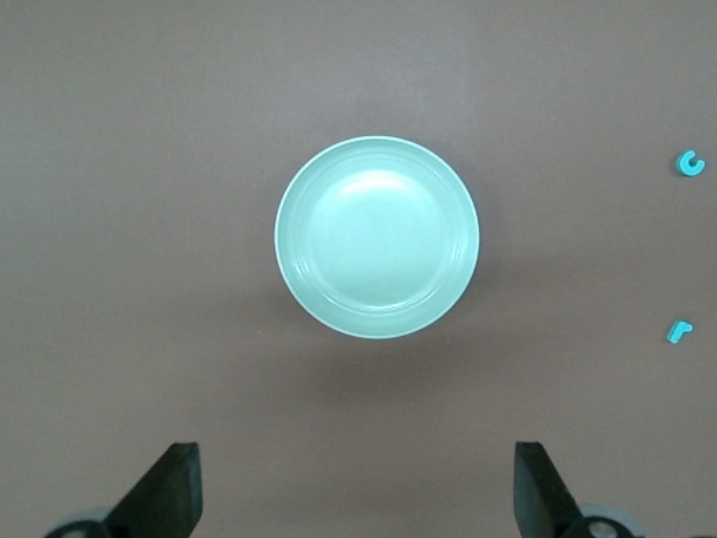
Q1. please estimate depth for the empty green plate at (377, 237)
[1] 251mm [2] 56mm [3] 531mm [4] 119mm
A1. [3] 531mm

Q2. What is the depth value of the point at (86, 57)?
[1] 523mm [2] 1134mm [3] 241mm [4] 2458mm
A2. [1] 523mm

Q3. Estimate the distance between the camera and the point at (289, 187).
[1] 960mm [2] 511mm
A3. [2] 511mm

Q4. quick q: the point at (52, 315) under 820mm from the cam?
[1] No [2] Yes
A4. [2] Yes

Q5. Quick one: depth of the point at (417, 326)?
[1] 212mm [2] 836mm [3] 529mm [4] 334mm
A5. [3] 529mm

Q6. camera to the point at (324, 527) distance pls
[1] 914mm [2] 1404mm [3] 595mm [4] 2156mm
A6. [3] 595mm

